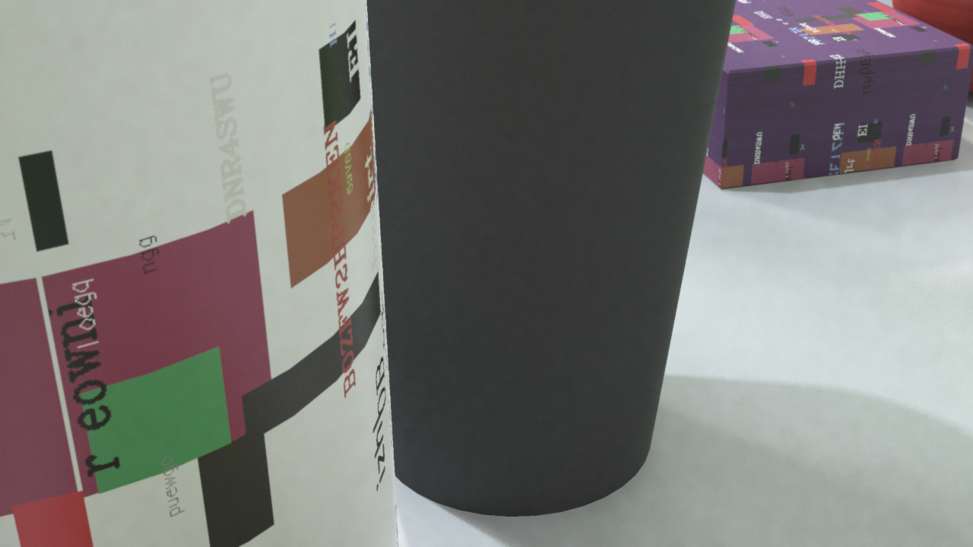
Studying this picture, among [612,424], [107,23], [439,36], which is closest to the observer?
[107,23]

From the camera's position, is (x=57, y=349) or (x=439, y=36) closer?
(x=57, y=349)

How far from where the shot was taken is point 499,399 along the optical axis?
23.7cm

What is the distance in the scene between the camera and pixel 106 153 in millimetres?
106

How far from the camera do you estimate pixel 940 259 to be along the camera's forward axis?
0.352 m

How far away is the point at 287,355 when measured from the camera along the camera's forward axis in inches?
5.05

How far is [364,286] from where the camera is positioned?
14.2cm

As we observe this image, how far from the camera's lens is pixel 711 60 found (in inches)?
8.67

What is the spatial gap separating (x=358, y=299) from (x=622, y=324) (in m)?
0.103

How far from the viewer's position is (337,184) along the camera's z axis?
131 millimetres

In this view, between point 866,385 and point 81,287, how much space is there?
0.730 ft

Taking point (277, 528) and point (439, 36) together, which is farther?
point (439, 36)

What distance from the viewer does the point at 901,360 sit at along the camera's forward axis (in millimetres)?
304

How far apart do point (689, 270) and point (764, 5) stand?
139mm

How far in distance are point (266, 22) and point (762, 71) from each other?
0.290 meters

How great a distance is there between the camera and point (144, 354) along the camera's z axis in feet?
0.378

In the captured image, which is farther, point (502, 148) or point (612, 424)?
point (612, 424)

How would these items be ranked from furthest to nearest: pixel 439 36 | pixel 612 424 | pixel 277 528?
1. pixel 612 424
2. pixel 439 36
3. pixel 277 528

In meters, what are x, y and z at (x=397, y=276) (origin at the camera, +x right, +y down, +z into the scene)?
(-0.016, 0.001, 0.231)

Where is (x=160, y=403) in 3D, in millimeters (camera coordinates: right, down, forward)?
(-30, 12, 118)

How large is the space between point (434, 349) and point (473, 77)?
0.183 ft

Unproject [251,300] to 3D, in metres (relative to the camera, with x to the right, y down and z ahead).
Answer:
(-0.022, 0.003, 0.122)
